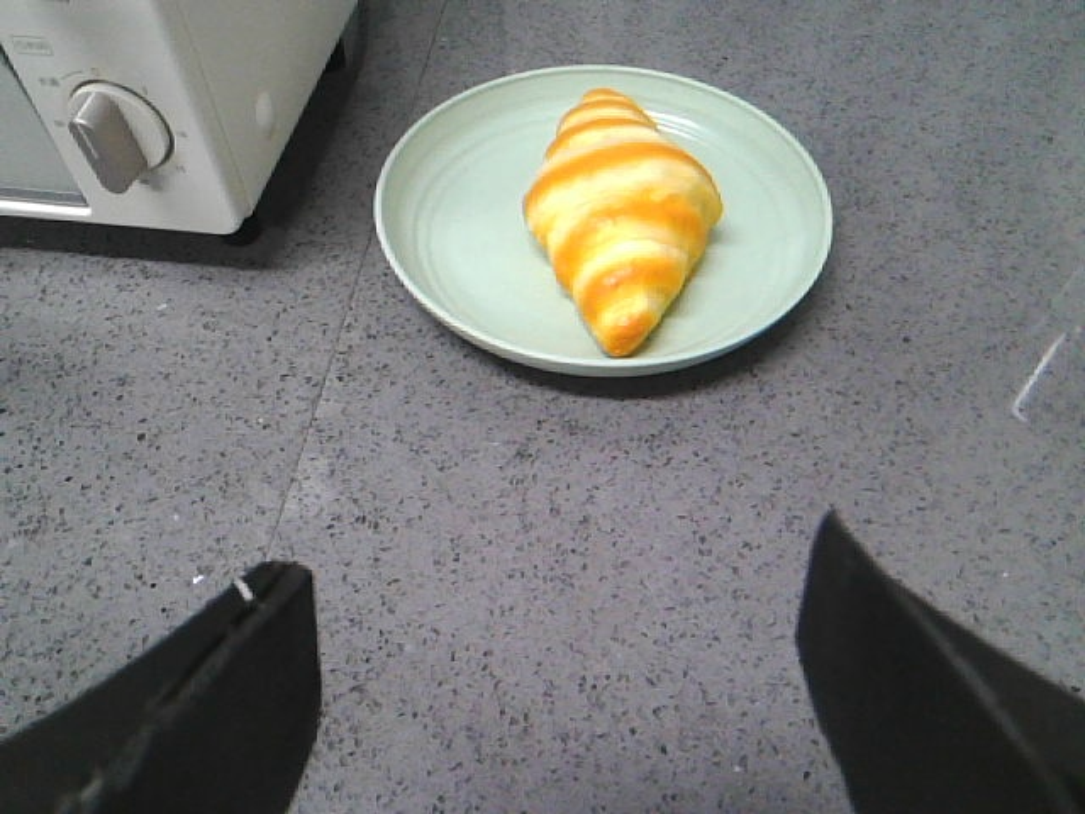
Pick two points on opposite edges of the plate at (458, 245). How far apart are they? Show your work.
Real size ≈ 19.2 cm
Edge pixels: (377, 221), (831, 221)
Apparent size = 831 - 377 = 454 px
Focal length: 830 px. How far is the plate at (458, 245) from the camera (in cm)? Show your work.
Depth = focal length * real size / apparent size = 830 * 19.2 / 454 = 35.1 cm
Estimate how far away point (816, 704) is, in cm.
11.0
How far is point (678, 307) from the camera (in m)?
0.353
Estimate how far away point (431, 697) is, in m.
0.259
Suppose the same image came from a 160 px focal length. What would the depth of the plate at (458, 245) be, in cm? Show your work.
Depth = focal length * real size / apparent size = 160 * 19.2 / 454 = 6.8 cm
